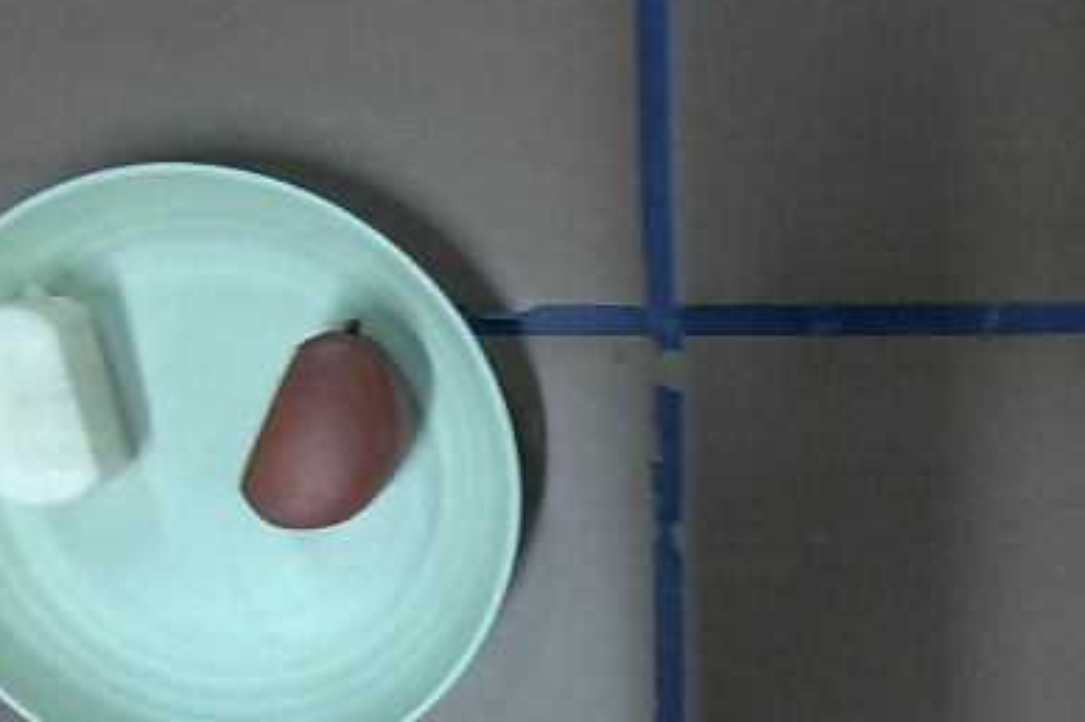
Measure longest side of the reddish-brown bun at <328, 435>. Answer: Approximately 2.5 inches.
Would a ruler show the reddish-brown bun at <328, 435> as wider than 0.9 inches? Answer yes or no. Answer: Yes.
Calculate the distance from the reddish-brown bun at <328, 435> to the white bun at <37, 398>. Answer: Approximately 3.7 inches.
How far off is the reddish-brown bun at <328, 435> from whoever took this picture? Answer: Approximately 15.6 inches.
